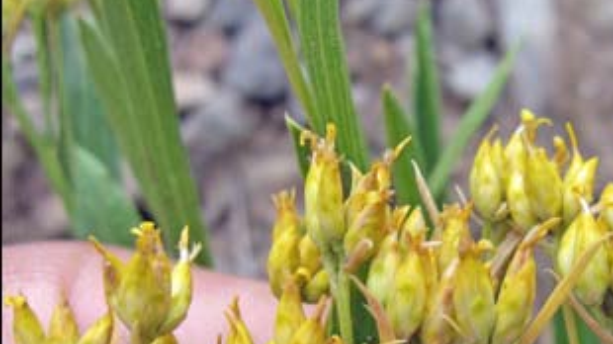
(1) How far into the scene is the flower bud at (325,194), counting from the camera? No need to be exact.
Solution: roughly 139 mm
